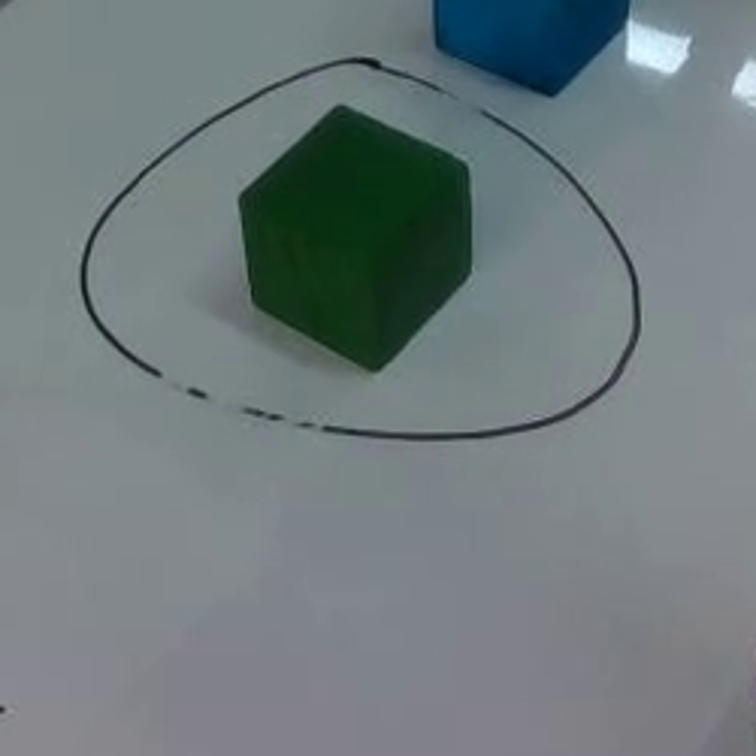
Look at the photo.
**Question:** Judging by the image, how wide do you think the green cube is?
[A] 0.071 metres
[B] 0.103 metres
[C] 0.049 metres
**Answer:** A

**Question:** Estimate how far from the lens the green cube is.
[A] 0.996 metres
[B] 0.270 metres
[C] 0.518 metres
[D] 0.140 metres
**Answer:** C

